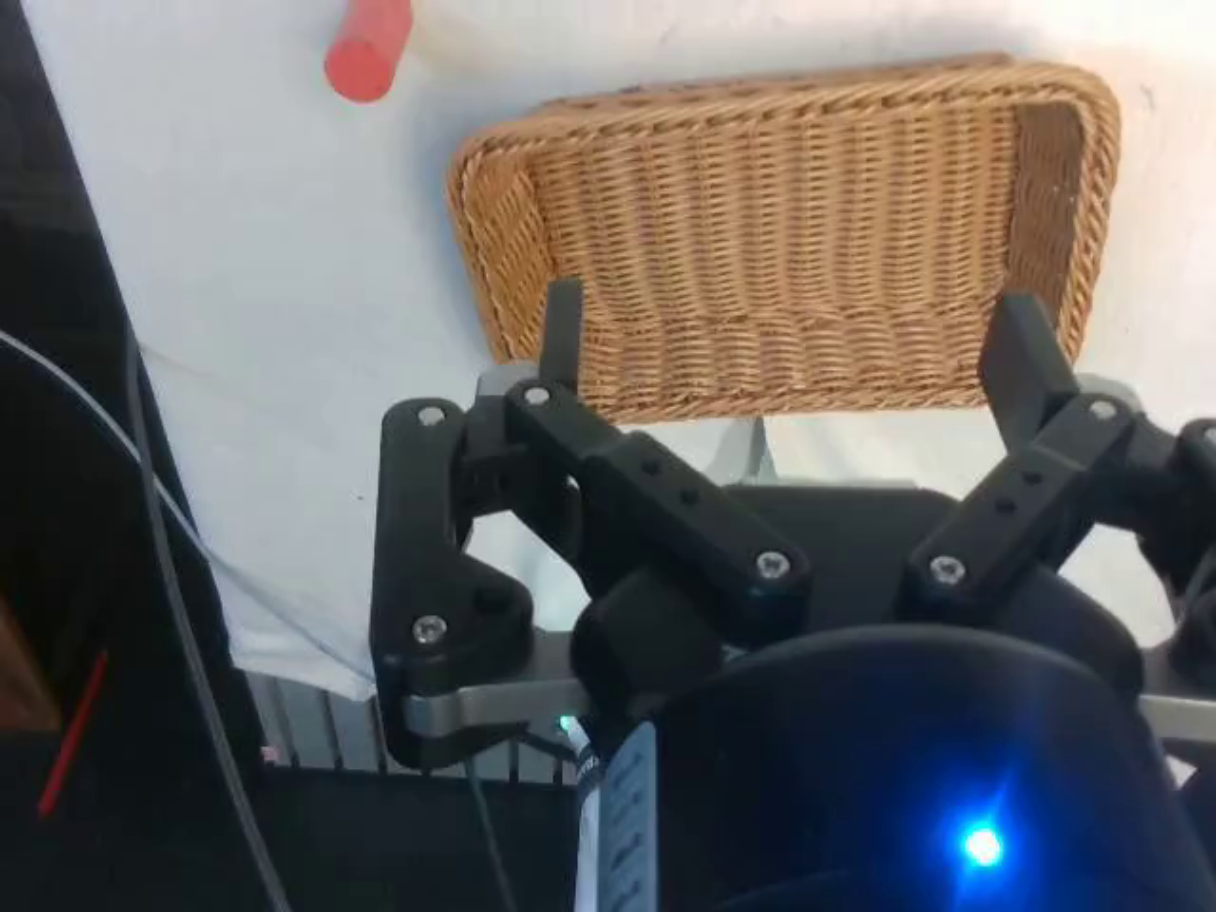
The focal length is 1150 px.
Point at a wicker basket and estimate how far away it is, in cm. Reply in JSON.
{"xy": [787, 246], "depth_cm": 60.7}
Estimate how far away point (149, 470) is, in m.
0.74
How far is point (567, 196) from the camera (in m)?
0.59
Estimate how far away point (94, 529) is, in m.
1.31
